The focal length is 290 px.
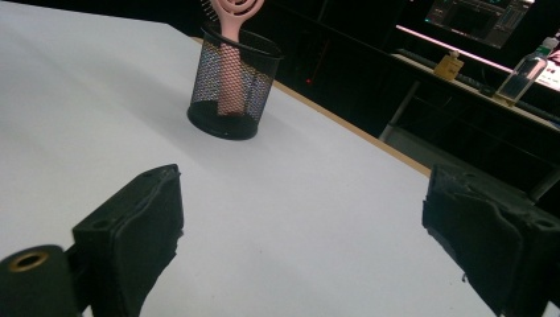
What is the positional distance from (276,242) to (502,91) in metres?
1.302

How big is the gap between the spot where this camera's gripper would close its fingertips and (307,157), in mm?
228

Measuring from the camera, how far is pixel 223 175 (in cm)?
25.6

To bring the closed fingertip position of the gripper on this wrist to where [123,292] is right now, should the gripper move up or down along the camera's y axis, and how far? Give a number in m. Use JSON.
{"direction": "down", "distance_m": 0.022}

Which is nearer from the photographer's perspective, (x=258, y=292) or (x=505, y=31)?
(x=258, y=292)

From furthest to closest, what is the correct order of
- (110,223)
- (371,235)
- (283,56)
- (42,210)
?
(283,56)
(371,235)
(42,210)
(110,223)

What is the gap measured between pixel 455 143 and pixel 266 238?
169.2cm

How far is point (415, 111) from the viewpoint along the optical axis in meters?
1.634

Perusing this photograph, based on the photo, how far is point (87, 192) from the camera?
188 millimetres

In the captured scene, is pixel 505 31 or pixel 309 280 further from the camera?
pixel 505 31

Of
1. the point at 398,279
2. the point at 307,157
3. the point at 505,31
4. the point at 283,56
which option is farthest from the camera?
the point at 505,31

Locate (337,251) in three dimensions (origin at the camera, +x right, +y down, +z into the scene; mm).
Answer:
(45, 73, 224)

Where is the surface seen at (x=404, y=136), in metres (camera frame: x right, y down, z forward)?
(0.736, -0.127, 1.683)

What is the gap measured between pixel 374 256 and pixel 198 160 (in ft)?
0.564

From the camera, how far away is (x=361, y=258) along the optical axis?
228 mm

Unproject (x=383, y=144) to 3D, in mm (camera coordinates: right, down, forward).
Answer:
(195, -26, 537)

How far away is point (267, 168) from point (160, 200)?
0.217 m

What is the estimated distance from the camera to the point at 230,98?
287 millimetres

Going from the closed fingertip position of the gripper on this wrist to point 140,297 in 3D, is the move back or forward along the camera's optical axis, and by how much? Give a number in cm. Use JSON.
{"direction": "back", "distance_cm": 4.6}

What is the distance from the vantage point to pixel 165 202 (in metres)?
0.076

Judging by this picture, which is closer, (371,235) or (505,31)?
(371,235)

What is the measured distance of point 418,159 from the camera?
1.685 m

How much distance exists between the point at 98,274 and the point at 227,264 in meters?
0.128

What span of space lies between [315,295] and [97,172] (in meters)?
0.174

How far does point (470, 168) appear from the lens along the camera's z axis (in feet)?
5.034

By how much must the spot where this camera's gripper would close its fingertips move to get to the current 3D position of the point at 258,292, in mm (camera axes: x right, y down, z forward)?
(-22, 74, 59)

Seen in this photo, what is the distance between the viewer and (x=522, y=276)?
0.192 ft
